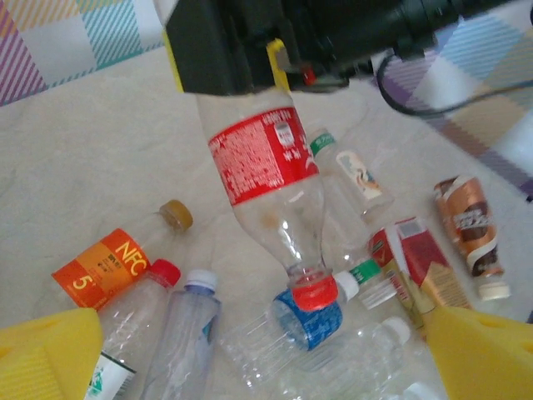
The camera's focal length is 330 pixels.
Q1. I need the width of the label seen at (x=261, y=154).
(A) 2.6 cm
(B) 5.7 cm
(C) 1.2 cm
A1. B

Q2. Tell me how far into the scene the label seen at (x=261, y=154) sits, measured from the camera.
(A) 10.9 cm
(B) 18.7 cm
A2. B

